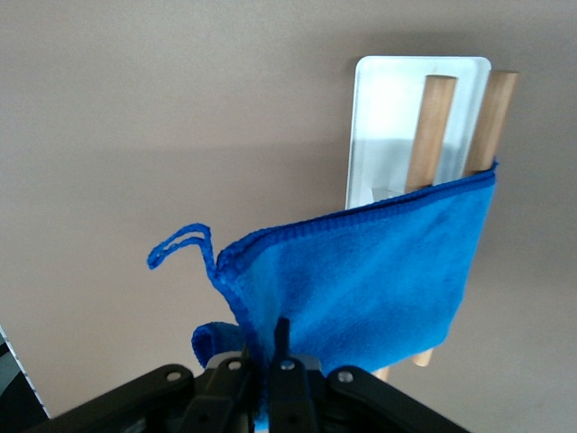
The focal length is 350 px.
Give the depth of the spot at pixel x=415, y=157 relative to the camera. Roughly is fine. Reply in plain English.
Its depth is about 19cm.

Give the depth of the spot at pixel x=125, y=406 relative to the camera. Roughly is fine. Reply in plain English.
Its depth is about 10cm.

Give the depth of the spot at pixel x=158, y=185 relative to the camera. Roughly is fine. Reply in plain English.
Its depth is about 37cm.

Give the depth of the spot at pixel x=520, y=67 relative to the camera. Roughly is fine. Reply in plain English.
Its depth is about 28cm.

Give the depth of the spot at pixel x=96, y=268 relative to the camera. Roughly is fine. Reply in plain English.
Its depth is about 43cm.

